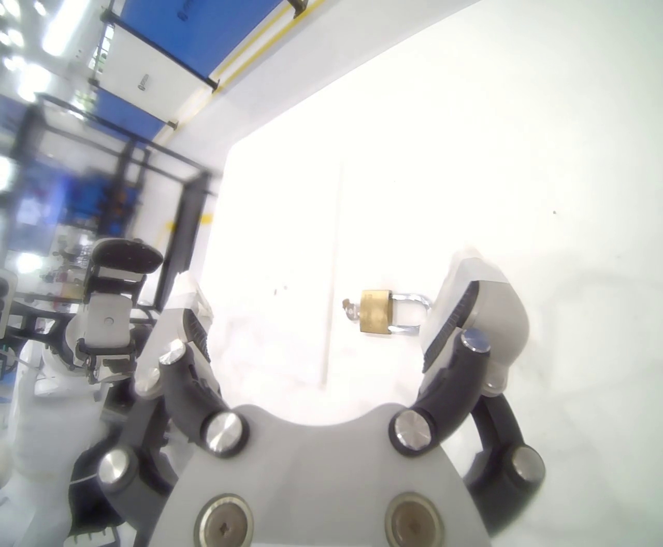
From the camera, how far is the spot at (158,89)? The depth is 3.0 m.
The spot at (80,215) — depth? About 3.0 m from the camera.
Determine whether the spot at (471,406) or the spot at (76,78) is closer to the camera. The spot at (471,406) is closer to the camera.
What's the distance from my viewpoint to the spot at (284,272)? About 0.4 m from the camera.
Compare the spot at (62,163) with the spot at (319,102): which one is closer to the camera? Pretty sure it's the spot at (319,102).
